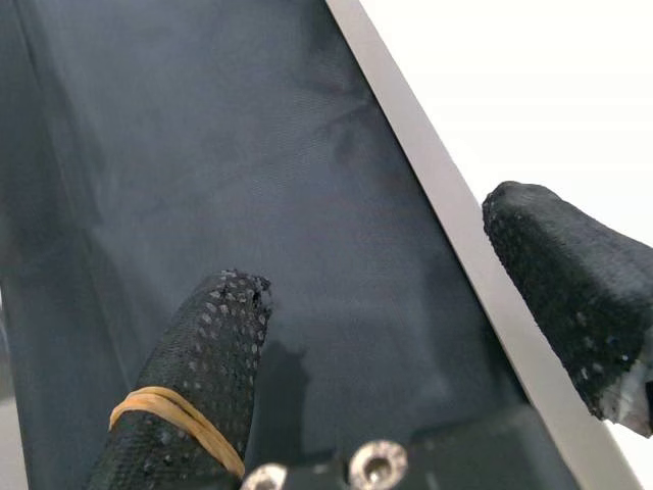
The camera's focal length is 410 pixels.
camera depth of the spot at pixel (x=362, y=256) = 18.6 centimetres.
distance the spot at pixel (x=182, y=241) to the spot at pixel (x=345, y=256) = 8.2 centimetres.
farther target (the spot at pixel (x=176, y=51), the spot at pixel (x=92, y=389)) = The spot at pixel (x=176, y=51).
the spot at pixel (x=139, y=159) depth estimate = 23.0 centimetres.
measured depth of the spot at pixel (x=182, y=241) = 20.5 centimetres.
